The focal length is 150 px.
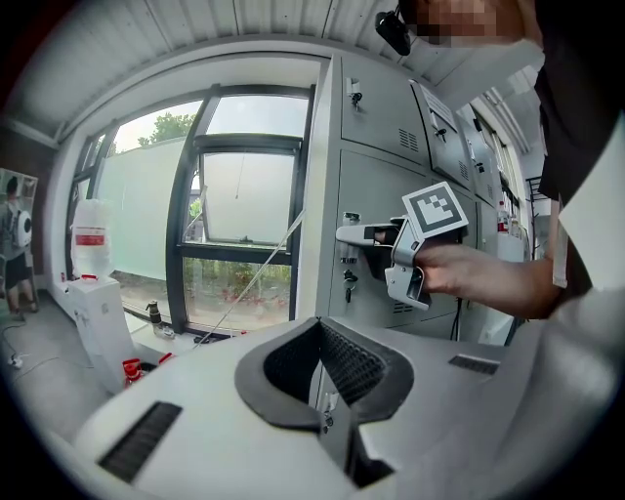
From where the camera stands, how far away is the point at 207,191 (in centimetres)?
95.2

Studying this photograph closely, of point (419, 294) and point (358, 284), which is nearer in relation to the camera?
point (419, 294)

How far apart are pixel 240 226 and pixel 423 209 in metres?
1.11

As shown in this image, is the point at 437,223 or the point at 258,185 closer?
the point at 437,223

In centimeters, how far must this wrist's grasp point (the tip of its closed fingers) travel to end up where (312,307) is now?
22.1

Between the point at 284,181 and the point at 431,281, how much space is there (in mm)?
1072

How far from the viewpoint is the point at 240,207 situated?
3.290 feet

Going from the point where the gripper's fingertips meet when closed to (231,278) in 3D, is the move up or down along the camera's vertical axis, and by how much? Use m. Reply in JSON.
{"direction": "down", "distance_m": 0.180}

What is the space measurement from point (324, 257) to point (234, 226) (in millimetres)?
969

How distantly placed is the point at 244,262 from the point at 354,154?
35.21 inches

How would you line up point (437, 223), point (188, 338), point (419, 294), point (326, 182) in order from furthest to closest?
point (188, 338) → point (326, 182) → point (419, 294) → point (437, 223)

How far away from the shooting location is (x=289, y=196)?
103.1 cm

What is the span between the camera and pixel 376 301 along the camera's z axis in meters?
0.32

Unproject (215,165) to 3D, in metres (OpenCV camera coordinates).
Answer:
(-0.757, -0.631, 0.925)

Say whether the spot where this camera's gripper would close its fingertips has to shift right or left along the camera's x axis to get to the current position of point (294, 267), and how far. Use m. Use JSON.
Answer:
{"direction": "left", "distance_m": 0.133}

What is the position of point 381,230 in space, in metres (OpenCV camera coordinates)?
(0.100, -0.025, 0.206)

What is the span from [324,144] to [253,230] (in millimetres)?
883

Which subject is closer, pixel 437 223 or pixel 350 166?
pixel 437 223

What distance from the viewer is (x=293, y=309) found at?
0.96m

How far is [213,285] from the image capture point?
0.98 meters

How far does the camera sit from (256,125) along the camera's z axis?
0.92m

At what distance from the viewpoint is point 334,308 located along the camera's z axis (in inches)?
11.88

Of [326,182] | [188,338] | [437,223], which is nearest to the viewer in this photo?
[437,223]

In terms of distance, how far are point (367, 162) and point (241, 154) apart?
1.05m

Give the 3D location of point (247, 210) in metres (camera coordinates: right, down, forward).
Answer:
(-0.486, -0.272, 1.012)

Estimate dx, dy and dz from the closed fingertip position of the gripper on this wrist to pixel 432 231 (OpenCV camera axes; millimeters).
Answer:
(127, -71, 32)

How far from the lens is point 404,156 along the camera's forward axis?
12.73 inches
